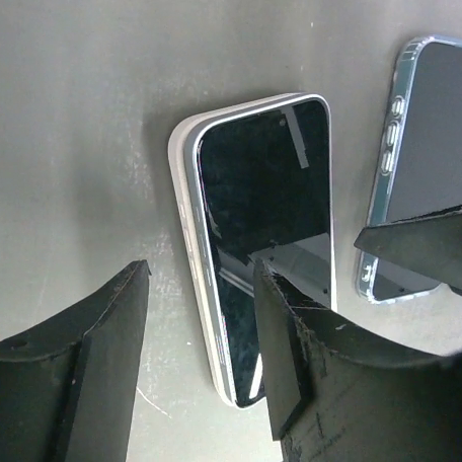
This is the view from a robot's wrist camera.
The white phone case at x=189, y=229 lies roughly 0.021 m from the fingertips.
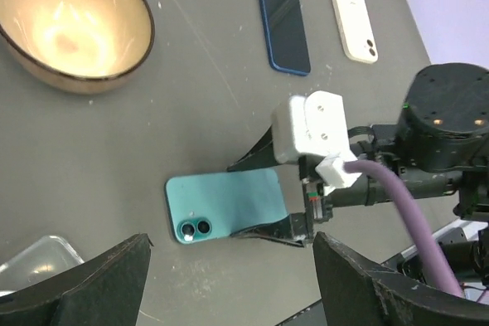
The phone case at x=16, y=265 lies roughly 0.211 m from the fingertips.
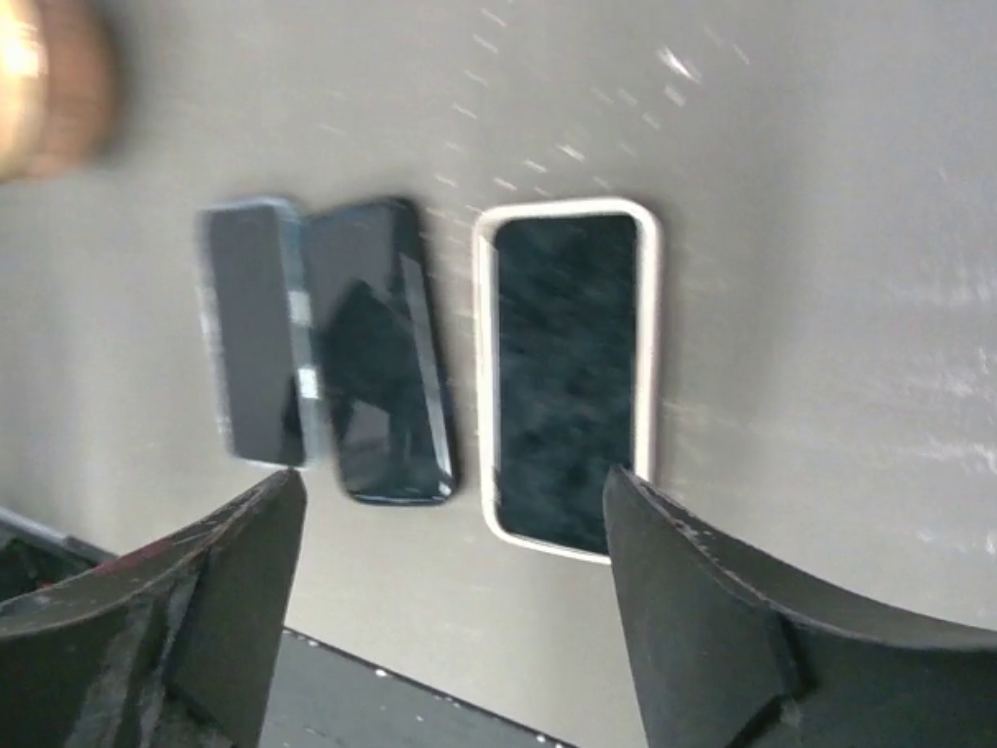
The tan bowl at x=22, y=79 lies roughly 0.353 m from the fingertips.
